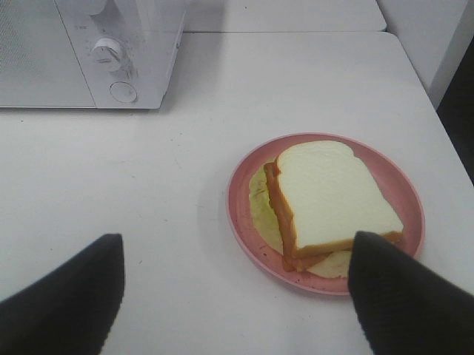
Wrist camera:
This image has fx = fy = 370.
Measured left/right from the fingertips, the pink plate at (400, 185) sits 19.2 cm right.
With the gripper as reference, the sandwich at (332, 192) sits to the right.
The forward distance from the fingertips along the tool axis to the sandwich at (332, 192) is 24.6 cm.
